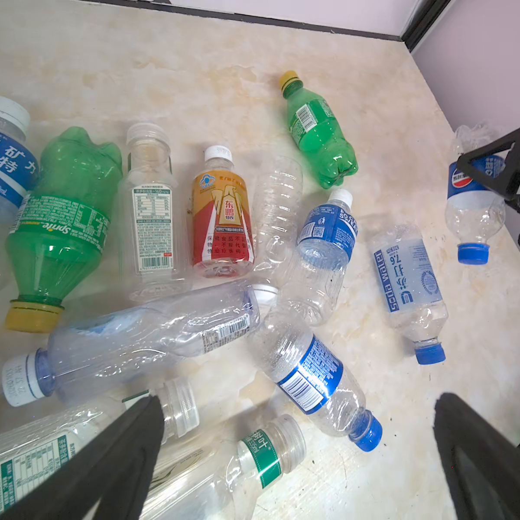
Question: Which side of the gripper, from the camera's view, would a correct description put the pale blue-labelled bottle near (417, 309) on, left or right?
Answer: right

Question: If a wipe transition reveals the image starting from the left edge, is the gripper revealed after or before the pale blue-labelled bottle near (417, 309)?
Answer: before

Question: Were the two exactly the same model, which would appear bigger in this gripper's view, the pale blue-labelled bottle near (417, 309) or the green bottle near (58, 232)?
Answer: the green bottle

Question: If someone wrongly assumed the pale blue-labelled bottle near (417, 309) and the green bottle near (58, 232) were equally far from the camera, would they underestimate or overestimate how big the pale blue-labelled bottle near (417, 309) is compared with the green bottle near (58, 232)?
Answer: underestimate

